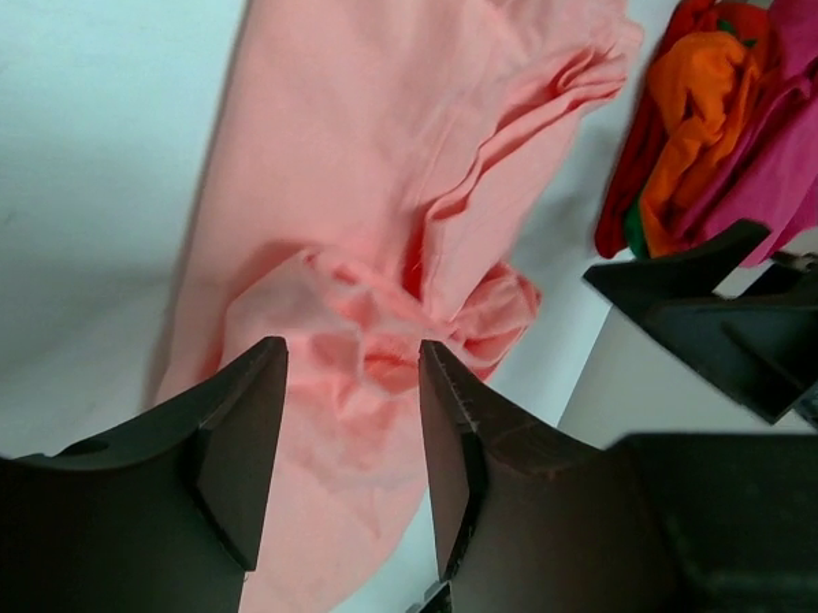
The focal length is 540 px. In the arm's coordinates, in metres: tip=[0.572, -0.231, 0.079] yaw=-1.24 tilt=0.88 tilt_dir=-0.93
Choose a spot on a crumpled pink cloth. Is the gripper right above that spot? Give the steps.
Crumpled pink cloth: at (354, 327)
Spot straight below the gripper: (251, 287)
Offset right in the picture ≈ 0.029 m
Offset up in the picture ≈ -0.026 m
Picture right, in the arm's axes = (cos(yaw), sin(yaw)) = (cos(-1.24), sin(-1.24)) = (0.325, -0.946)
Picture up, in the arm's axes = (-sin(yaw), cos(yaw)) = (0.946, 0.325)
Move = offset right × picture right + offset up × picture up = 0.029 × (0.325, -0.946) + (-0.026) × (0.946, 0.325) = (-0.015, -0.036) m
Goal = tip + move = (0.572, -0.231) + (-0.015, -0.036) = (0.557, -0.267) m
Length of the move = √((-0.015)² + (-0.036)²) = 0.039 m
Lined up (within 0.02 m)? 0.039 ≥ 0.02, so no
